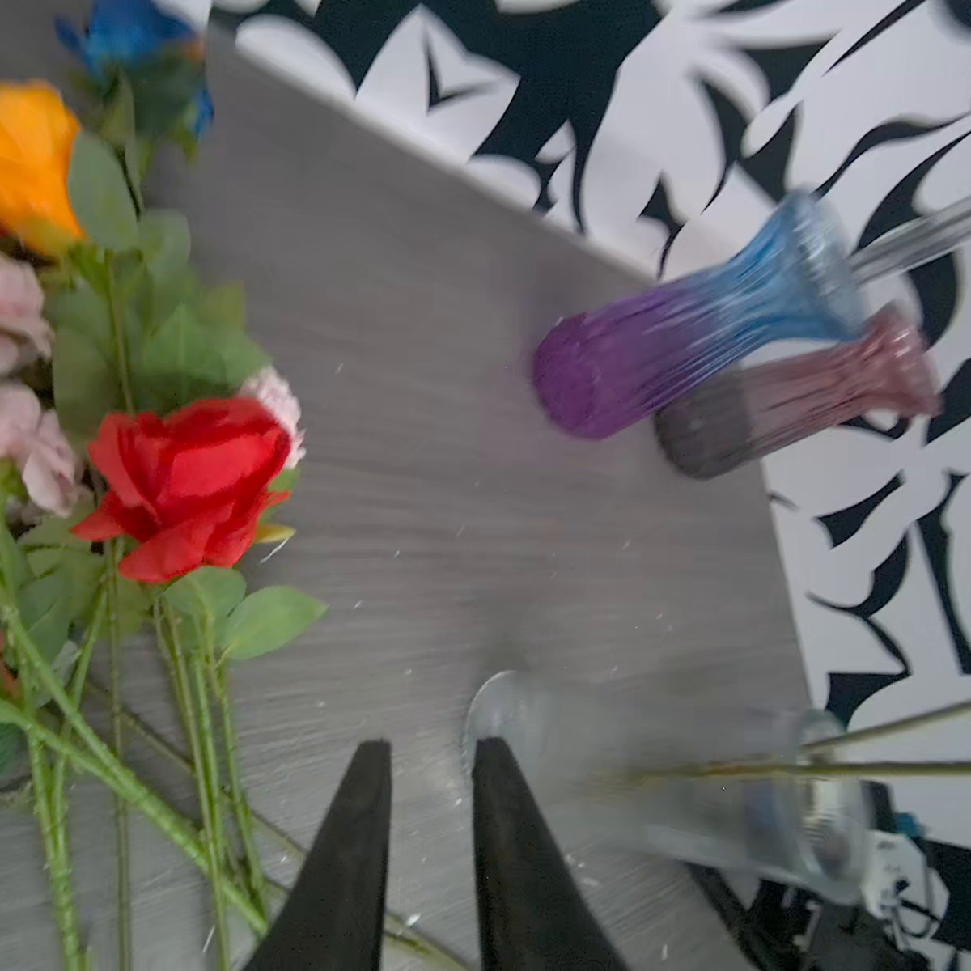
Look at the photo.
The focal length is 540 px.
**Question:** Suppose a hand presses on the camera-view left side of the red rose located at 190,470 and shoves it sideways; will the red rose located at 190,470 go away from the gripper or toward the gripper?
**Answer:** toward the gripper

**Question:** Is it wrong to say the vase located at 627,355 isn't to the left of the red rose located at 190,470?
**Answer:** no

